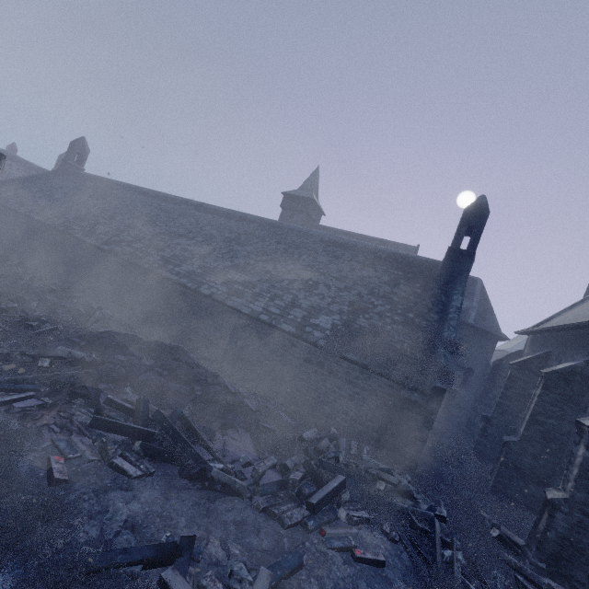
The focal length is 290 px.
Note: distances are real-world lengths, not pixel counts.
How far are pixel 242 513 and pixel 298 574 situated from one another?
4.59 ft

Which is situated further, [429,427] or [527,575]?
[429,427]

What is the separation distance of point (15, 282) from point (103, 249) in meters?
5.55

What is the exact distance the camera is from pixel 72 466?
527 centimetres

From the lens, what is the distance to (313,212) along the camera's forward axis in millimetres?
34438

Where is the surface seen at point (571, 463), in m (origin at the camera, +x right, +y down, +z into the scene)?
(6.54, 3.99, 6.96)

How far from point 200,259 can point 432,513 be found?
15.4 metres

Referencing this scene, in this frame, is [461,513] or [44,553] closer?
[44,553]

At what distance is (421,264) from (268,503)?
46.6 feet

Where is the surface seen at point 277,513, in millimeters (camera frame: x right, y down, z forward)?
(-337, 4350, 5836)

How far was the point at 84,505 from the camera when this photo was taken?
462 centimetres

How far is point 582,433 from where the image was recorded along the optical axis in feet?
22.7

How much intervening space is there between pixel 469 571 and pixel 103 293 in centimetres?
2056

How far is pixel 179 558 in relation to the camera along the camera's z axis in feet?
13.9

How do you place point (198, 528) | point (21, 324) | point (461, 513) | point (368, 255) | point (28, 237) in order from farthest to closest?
1. point (28, 237)
2. point (368, 255)
3. point (21, 324)
4. point (461, 513)
5. point (198, 528)

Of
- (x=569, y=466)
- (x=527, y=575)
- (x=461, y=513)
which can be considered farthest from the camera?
(x=461, y=513)

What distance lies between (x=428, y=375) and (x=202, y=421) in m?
7.72

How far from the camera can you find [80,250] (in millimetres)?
20047

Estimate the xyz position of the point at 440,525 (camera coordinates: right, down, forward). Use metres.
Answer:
(3.57, 5.67, 7.21)

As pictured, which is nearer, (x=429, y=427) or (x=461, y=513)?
(x=461, y=513)

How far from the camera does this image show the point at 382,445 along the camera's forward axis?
1016 centimetres

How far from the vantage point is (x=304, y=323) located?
1288cm

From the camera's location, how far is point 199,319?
48.6 ft
